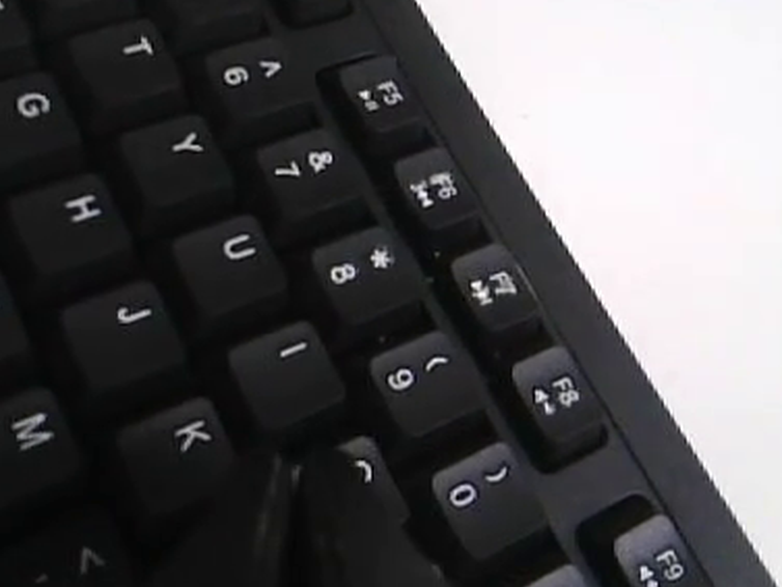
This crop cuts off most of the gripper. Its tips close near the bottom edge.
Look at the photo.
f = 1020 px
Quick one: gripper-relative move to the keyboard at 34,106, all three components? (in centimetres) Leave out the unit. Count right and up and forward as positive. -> (-3.8, 4.6, 5.6)
